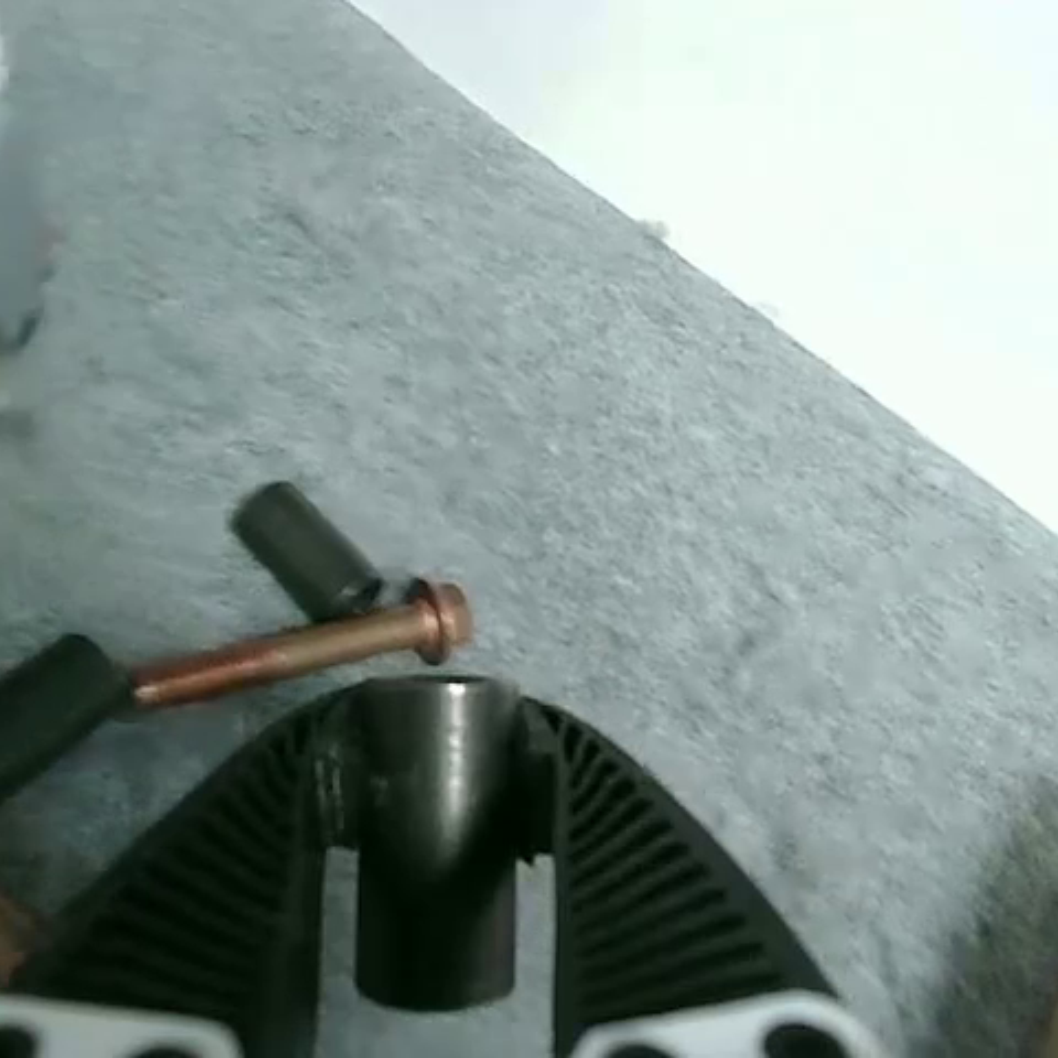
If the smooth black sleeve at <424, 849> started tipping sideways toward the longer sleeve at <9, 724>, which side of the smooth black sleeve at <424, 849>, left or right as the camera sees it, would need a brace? Left.
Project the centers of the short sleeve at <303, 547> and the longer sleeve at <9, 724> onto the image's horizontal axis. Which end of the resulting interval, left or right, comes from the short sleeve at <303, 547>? Right.
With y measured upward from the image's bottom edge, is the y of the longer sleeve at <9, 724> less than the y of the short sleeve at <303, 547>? Yes.
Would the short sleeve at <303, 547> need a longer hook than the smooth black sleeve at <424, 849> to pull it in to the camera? Yes.
